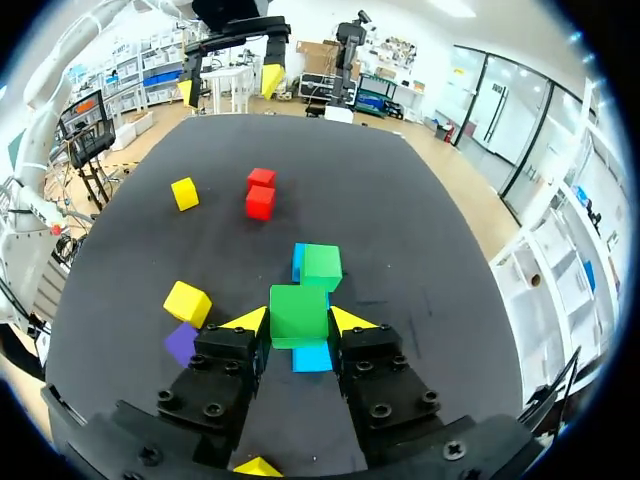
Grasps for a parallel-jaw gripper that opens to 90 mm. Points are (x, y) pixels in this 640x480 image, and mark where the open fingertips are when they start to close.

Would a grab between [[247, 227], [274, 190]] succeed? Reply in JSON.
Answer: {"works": false, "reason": "blocked"}

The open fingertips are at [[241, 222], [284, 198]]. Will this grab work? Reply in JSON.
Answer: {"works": true}

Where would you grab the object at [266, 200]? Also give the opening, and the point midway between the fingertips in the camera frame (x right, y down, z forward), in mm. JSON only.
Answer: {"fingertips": [[242, 204], [280, 210]], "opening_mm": 52, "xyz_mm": [-59, -34, 271]}

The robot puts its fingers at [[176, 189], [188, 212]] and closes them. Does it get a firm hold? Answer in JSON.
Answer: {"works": true}

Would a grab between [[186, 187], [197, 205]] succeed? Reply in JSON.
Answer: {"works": true}

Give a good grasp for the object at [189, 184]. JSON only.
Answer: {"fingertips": [[170, 205], [202, 191]]}

